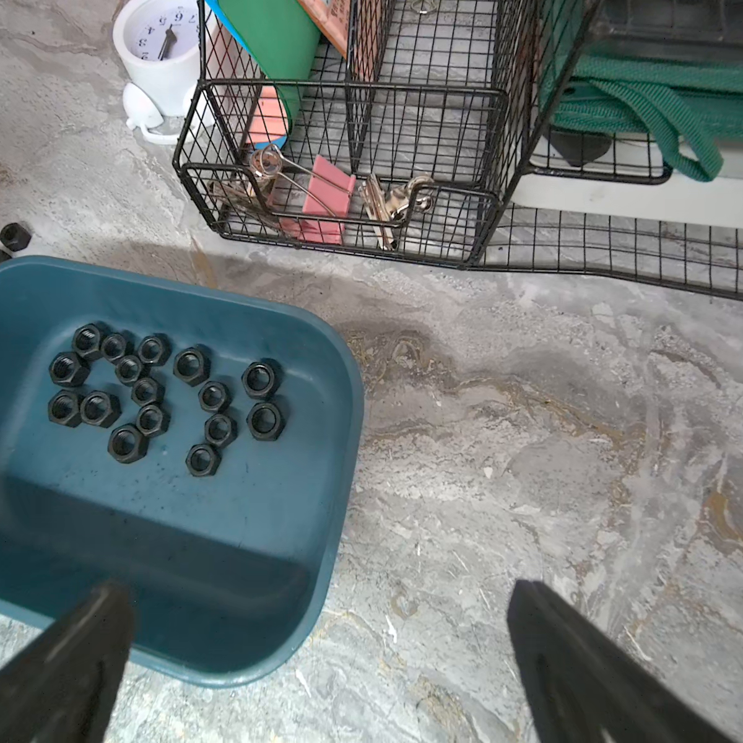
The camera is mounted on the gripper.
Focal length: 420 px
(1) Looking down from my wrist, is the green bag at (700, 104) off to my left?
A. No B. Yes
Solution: A. No
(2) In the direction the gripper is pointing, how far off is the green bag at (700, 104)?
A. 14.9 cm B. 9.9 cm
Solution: A. 14.9 cm
